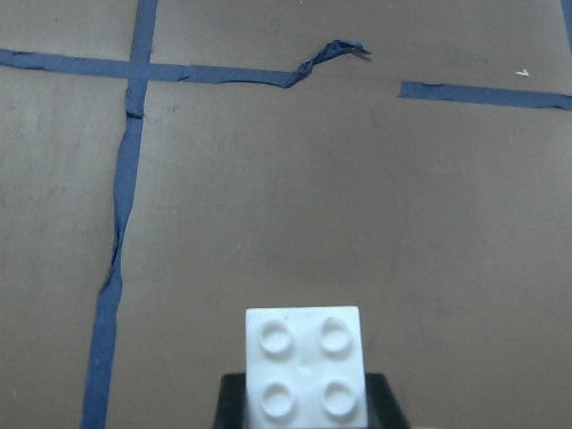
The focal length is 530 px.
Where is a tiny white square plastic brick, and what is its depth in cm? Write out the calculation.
Pixel: (305, 379)
Endpoints: (246, 370), (362, 367)
Apparent span = √((362 - 246)² + (370 - 367)²) = 116 px
True span ≈ 3.1 cm
Distance from the camera = focal length × true span / apparent span = 530 × 3.1 / 116 = 14.2 cm
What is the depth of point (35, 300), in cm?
22.5
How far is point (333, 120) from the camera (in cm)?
26.6
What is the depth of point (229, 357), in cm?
22.4
